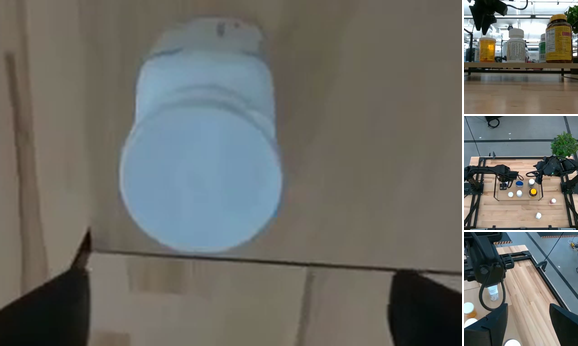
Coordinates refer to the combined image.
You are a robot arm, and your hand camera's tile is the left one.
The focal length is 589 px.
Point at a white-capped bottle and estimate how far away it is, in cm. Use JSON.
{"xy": [200, 160], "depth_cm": 13.8}
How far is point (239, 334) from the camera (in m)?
0.32
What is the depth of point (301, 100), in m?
0.21
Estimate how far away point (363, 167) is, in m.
0.23
